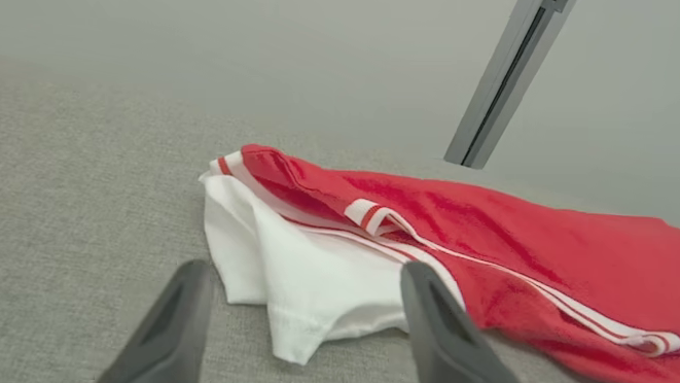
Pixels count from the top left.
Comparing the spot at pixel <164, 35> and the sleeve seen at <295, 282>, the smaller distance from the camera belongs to the sleeve seen at <295, 282>.
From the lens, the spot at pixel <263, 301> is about 8.2 inches away.
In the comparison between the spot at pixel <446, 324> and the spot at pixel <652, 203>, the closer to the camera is the spot at pixel <446, 324>.
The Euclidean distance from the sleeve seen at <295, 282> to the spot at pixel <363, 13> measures 21.0 inches.
